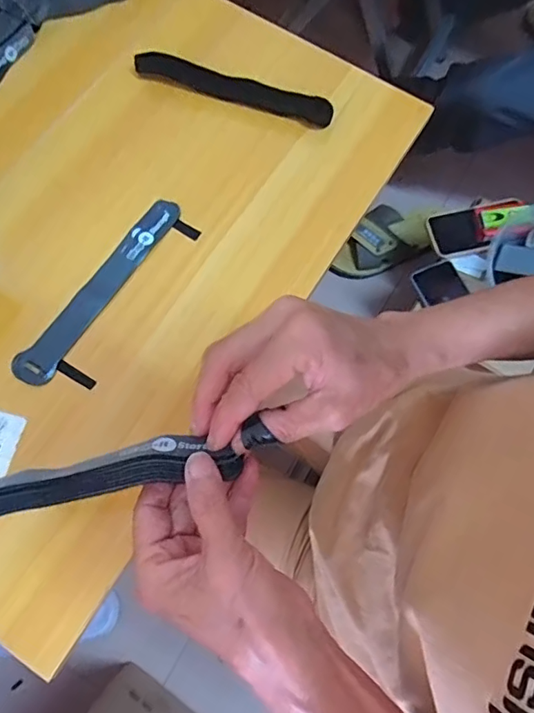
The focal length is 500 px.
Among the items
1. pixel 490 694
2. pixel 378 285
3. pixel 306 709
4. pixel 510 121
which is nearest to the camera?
pixel 490 694

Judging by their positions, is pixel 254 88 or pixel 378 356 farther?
pixel 254 88

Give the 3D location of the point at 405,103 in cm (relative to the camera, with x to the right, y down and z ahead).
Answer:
(14.0, -25.6, 50.3)

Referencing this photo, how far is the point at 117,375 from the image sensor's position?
421 mm

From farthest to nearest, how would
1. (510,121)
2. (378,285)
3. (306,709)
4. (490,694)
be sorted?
(378,285)
(510,121)
(306,709)
(490,694)

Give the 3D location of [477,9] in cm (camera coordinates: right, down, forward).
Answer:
(49.9, -82.1, 117.5)

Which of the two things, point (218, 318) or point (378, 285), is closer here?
point (218, 318)

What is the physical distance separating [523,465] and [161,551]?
0.182 meters

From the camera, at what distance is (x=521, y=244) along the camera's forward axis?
0.795m

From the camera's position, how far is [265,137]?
48.9cm

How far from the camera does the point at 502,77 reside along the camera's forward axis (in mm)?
754

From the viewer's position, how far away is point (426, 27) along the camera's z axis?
3.821 ft

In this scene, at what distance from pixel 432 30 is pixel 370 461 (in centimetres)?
119.9

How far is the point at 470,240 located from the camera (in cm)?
80.7

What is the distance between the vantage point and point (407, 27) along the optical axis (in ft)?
3.820

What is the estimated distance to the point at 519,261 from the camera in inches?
29.43

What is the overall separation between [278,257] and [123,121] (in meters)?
0.201

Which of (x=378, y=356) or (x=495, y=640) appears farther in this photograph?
(x=378, y=356)

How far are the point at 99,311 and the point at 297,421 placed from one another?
24.6 cm

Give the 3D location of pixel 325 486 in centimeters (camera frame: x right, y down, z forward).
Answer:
(5.1, 11.2, 42.8)

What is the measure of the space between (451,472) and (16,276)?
0.381 meters

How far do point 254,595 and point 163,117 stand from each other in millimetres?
439

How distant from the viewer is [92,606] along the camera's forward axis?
399mm
